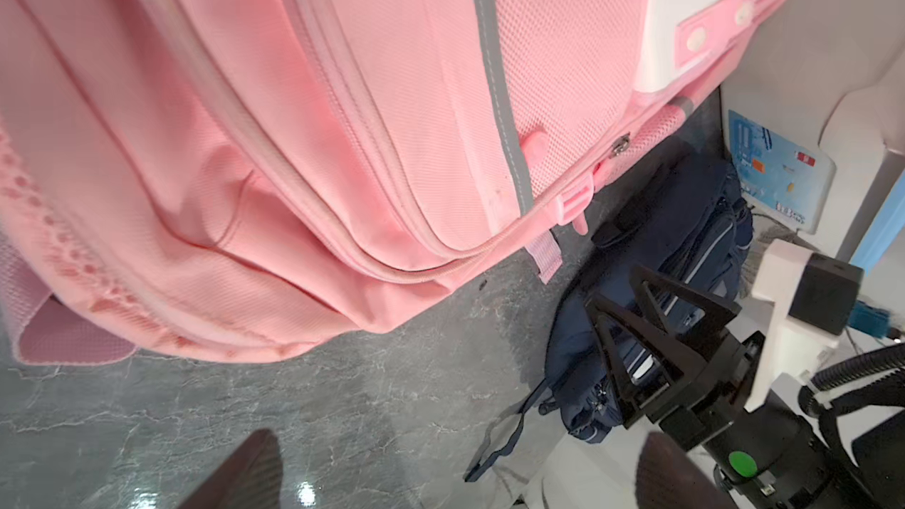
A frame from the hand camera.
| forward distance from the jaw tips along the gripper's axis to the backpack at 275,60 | 65 millimeters |
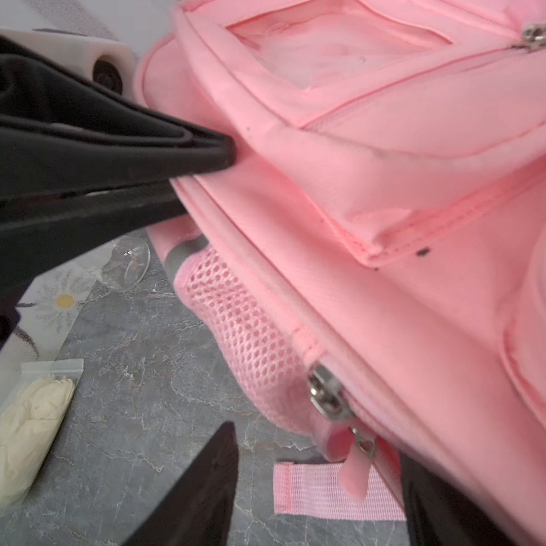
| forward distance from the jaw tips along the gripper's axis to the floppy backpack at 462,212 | 27 millimeters |
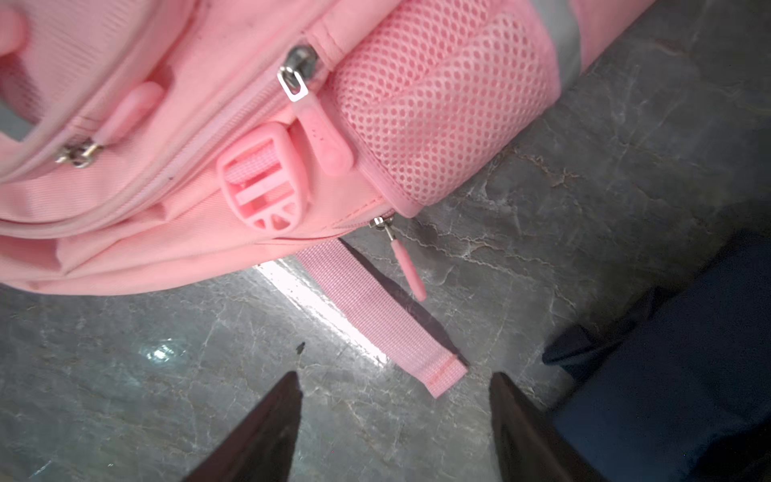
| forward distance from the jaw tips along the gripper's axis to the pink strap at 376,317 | 57 millimeters |
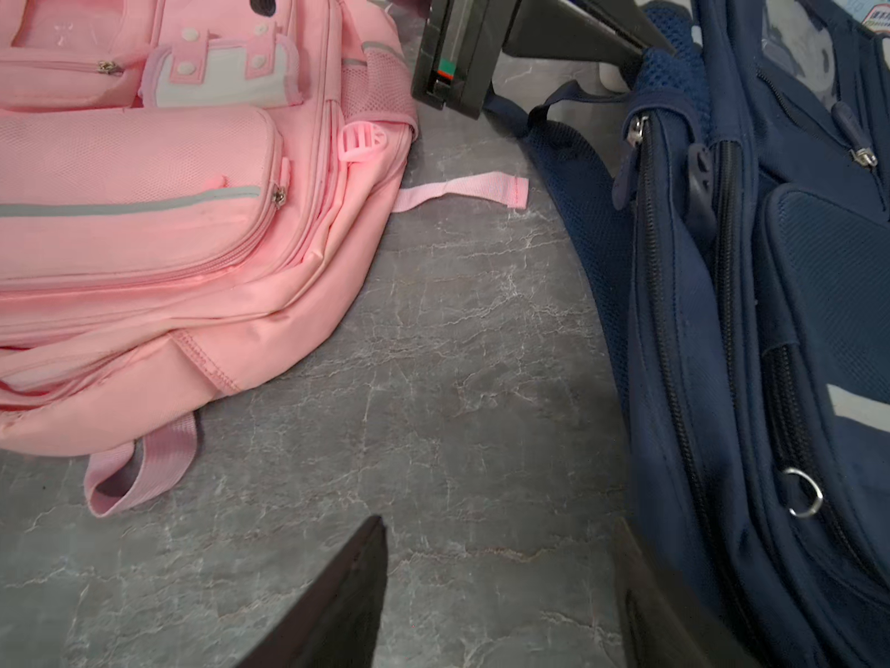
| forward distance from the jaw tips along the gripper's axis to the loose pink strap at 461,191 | 279 millimeters |
